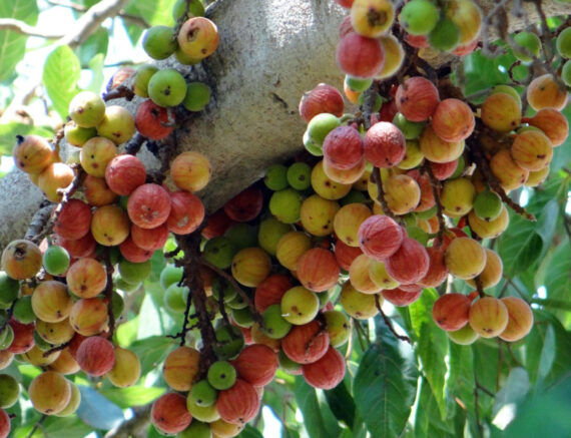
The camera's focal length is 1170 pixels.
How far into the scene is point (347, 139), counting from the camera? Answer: 751mm
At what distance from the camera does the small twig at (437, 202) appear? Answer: 798mm
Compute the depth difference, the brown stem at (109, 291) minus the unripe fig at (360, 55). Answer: 154mm
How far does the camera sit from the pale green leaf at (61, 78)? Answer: 1031mm
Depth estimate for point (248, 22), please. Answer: 885mm
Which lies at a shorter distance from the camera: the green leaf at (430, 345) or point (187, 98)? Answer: point (187, 98)
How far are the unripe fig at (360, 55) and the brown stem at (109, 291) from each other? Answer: 276mm
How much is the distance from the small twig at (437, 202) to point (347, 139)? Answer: 89mm
